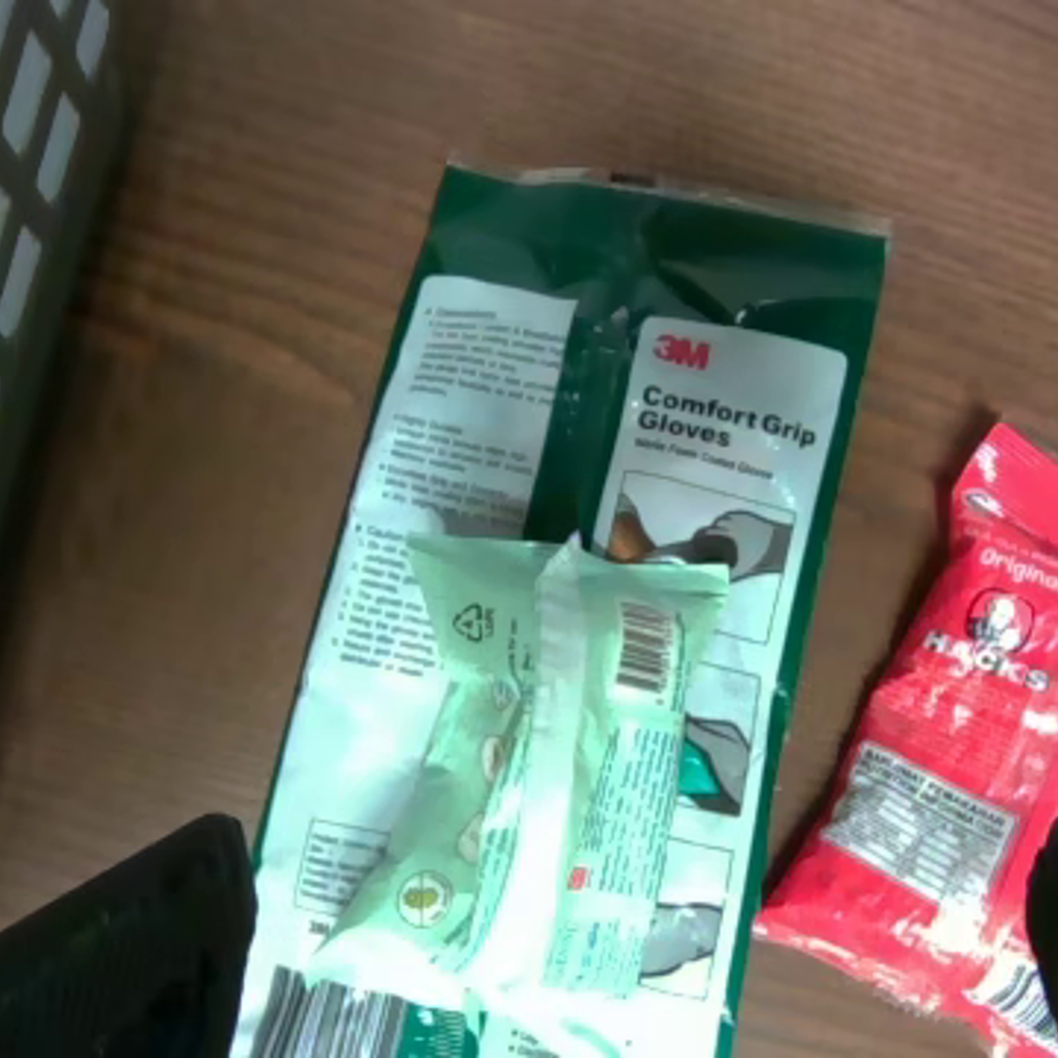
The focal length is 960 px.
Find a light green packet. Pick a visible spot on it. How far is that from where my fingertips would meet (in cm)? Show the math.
Where the fingertips would meet: at (623, 869), depth ≈ 9.5 cm
Light green packet: at (498, 912), depth ≈ 21.6 cm
Forward = object depth - fingertip depth = 21.6 - 9.5 = 12.1 cm
Right of the fingertips ≈ -3.0 cm
Down from the fingertips ≈ 5.3 cm
Distance = sqrt(forward^2 + right^2 + down^2) = sqrt(12.1^2 + (-3.0)^2 + 5.3^2) = 13.5 cm
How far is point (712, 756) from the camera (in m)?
0.257
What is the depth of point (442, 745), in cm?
25.4
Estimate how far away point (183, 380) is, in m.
0.279
